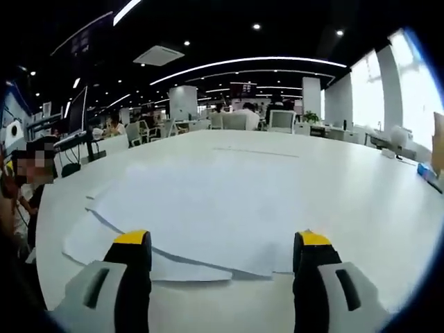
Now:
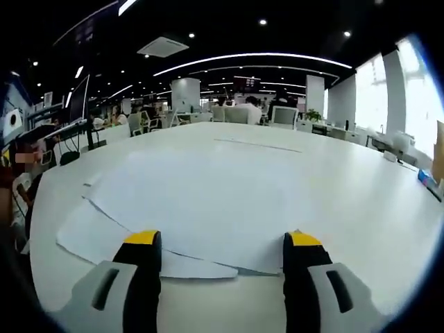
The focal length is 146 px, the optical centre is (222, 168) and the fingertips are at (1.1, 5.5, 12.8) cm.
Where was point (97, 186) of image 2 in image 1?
[100, 198]
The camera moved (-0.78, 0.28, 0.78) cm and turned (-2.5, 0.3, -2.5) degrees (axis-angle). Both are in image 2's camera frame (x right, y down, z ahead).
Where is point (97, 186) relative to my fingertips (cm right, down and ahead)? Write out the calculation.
Match in image 1: (100, 198)
Lens distortion: too large to triangulate
Depth by eye ≈ 18.9 cm
Right of the camera ≈ -22.3 cm
Down from the camera ≈ 3.1 cm
Offset = (right, down, depth) - fingertips = (-22.3, 3.1, 18.9) - (1.1, 5.5, 12.8) = (-23.4, -2.4, 6.1) cm
Would the fingertips close on that exact spot? no
